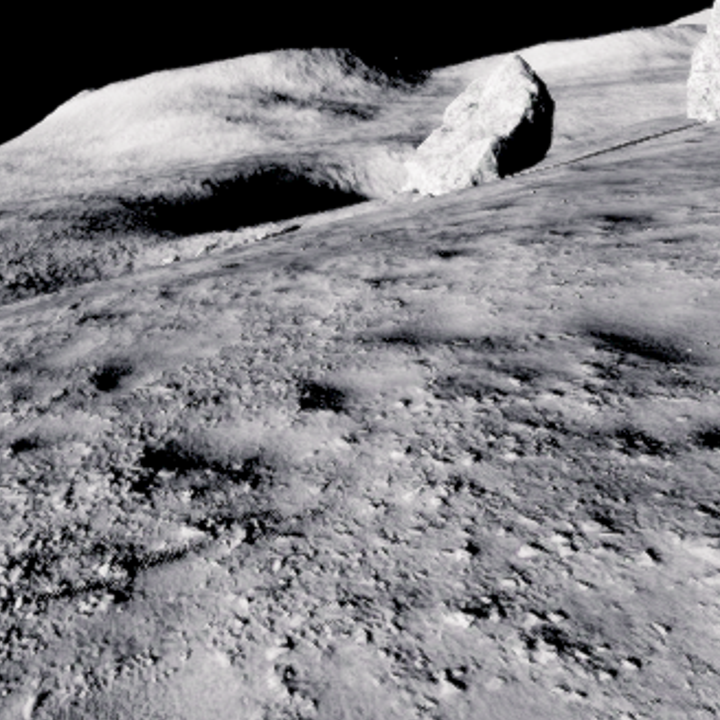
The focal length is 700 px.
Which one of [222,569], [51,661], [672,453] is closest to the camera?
[51,661]

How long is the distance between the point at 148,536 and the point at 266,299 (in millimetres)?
4980

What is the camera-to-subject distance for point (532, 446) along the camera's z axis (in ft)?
11.5

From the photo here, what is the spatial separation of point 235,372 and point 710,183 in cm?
743

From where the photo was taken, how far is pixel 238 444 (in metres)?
4.11

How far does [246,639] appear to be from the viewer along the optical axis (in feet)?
8.25

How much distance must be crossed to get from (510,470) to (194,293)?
696 cm

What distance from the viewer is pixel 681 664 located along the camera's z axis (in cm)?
219

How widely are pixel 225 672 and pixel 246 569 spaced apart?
54cm

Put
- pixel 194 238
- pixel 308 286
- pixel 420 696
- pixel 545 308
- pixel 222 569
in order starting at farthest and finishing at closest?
pixel 194 238 → pixel 308 286 → pixel 545 308 → pixel 222 569 → pixel 420 696

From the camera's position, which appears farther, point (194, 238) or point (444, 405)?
point (194, 238)

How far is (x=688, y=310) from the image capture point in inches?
196

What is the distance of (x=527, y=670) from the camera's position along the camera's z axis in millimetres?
2236

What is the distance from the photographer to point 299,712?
2200mm

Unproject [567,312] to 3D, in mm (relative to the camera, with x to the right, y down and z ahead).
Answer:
(1506, -390, 5385)

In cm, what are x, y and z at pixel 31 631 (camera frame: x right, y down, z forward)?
(-124, 99, 275)

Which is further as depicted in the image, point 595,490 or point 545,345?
point 545,345

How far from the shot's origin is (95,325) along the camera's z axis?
850 cm

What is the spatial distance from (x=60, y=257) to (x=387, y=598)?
3204 inches

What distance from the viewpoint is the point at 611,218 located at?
27.2ft

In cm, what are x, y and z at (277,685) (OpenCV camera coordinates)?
(-26, 94, 230)

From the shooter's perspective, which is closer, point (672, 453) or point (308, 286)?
point (672, 453)

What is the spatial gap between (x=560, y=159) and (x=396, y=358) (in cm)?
4675
